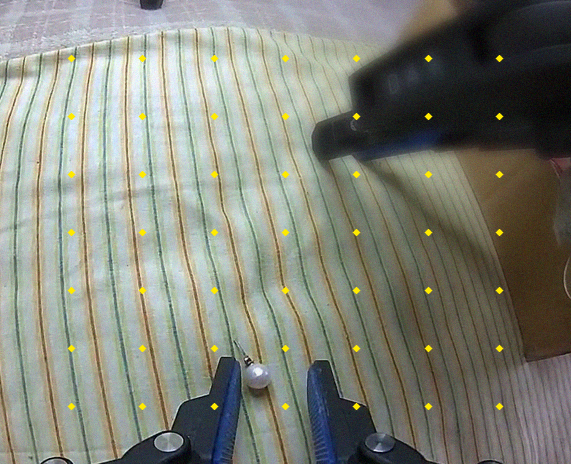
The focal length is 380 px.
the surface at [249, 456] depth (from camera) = 11 centimeters
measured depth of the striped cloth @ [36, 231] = 12 centimeters
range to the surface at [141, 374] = 11 centimeters
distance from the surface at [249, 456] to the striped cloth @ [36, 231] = 11 centimeters
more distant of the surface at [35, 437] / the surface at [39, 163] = the surface at [39, 163]
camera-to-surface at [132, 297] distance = 12 centimeters
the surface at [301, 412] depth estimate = 12 centimeters
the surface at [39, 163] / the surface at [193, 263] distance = 8 centimeters
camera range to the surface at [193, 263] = 13 centimeters
